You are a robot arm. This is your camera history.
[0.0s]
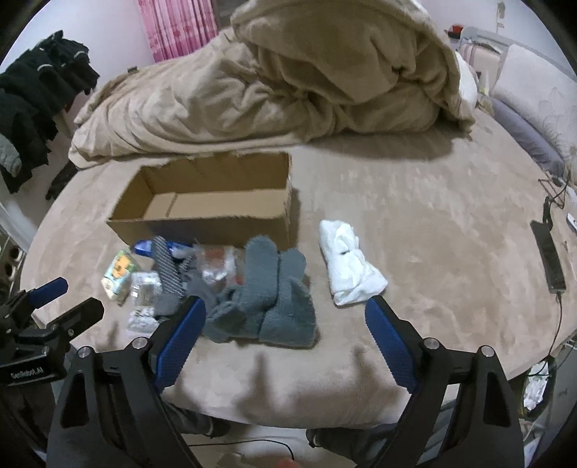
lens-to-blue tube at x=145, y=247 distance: 22.3 cm
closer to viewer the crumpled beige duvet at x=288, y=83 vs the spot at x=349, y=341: the spot at x=349, y=341
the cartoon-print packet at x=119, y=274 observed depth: 23.3 cm
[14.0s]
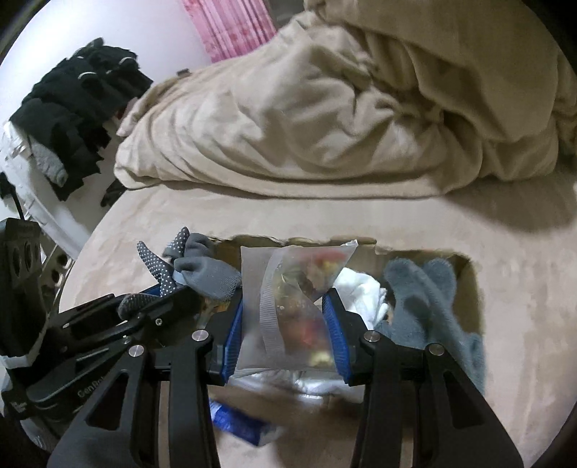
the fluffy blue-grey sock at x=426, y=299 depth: 12.0 cm
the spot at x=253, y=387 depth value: 12.8 cm
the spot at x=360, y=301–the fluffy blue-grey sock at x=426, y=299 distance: 4.8 cm
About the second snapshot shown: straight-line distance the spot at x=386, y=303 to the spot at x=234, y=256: 14.0 cm
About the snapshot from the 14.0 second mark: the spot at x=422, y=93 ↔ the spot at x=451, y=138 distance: 7.2 cm
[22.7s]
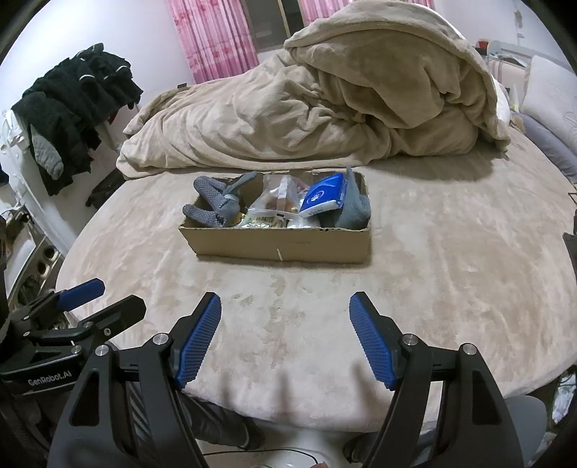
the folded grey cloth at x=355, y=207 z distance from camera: 23.6 cm
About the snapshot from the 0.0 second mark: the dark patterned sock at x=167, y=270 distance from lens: 20.7 cm
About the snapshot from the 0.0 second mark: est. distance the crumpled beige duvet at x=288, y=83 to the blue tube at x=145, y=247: 36.1 cm
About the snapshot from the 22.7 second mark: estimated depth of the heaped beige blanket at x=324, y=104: 41.2 cm
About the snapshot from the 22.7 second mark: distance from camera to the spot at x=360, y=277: 26.0 cm
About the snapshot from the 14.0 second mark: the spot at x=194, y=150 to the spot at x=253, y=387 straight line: 36.9 cm
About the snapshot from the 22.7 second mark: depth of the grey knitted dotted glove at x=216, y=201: 32.4 cm
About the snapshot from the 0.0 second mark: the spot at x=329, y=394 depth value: 17.1 cm
